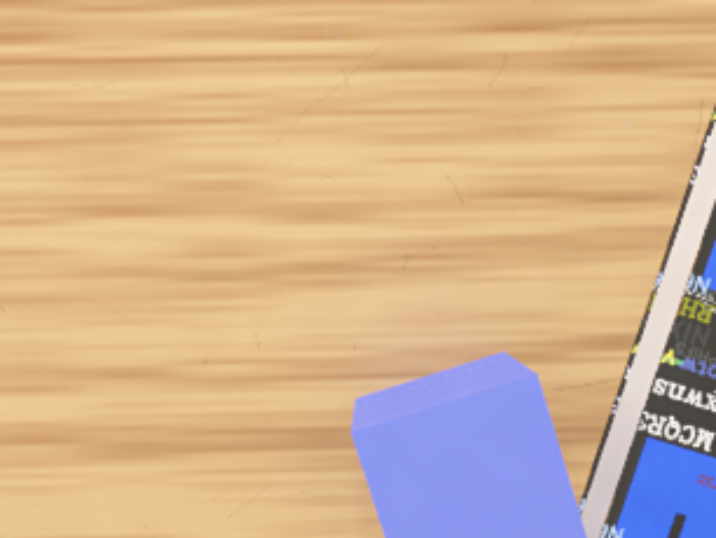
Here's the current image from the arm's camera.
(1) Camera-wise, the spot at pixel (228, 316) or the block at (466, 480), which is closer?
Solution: The block at (466, 480)
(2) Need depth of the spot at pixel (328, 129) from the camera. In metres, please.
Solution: 0.248 meters
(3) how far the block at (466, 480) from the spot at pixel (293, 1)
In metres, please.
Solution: 0.158 meters
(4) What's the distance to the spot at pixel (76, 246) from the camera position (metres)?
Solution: 0.250 meters
